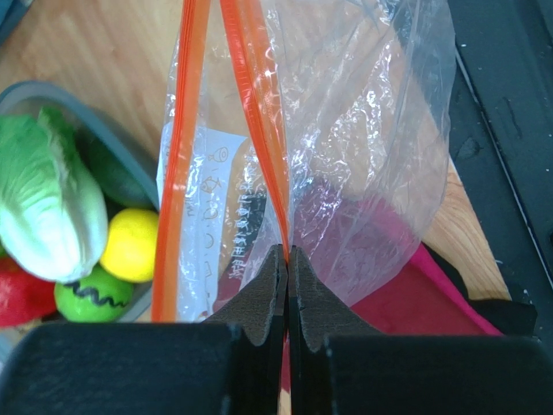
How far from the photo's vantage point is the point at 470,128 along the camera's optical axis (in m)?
0.324

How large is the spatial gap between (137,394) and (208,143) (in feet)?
0.456

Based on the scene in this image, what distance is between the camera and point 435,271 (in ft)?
1.092

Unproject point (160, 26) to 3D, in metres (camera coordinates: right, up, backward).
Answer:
(-0.117, 0.183, -0.382)

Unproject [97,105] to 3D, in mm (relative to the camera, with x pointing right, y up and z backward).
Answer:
(-204, 117, -433)

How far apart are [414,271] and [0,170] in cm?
38.6

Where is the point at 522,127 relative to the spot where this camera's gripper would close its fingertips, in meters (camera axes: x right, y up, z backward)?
(0.203, 0.088, -0.158)

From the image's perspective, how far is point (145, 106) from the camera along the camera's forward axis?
0.414 meters

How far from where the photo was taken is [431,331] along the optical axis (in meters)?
0.329

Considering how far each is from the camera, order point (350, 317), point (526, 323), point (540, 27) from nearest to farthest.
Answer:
1. point (350, 317)
2. point (540, 27)
3. point (526, 323)

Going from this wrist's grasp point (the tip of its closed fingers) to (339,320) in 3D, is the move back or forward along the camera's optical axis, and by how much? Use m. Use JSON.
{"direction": "back", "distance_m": 0.070}

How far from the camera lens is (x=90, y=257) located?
1.185 ft

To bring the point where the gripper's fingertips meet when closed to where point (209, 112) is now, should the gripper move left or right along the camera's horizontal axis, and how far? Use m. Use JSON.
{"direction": "left", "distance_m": 0.033}

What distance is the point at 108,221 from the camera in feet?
1.290

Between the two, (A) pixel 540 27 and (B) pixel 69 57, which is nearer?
(A) pixel 540 27

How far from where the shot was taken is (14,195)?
34.3 centimetres

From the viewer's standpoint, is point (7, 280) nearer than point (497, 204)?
No

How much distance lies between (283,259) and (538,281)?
1.083 ft

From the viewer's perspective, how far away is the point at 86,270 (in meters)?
0.364

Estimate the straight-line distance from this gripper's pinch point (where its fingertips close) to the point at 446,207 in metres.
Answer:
0.253

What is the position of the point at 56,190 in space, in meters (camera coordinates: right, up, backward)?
(-0.200, 0.015, -0.346)

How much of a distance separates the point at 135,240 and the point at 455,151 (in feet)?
1.054

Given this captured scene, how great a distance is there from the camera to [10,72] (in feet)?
1.497

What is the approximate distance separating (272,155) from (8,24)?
438 millimetres

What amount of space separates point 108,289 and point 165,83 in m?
0.231

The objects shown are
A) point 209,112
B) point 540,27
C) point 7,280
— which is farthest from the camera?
point 7,280

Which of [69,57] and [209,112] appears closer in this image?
[209,112]
